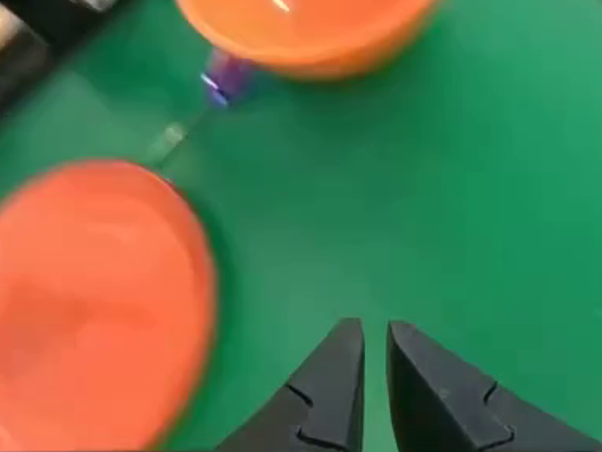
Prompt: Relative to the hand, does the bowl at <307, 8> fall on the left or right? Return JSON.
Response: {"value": "left"}

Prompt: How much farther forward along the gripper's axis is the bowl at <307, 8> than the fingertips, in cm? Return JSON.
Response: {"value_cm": 38.1}

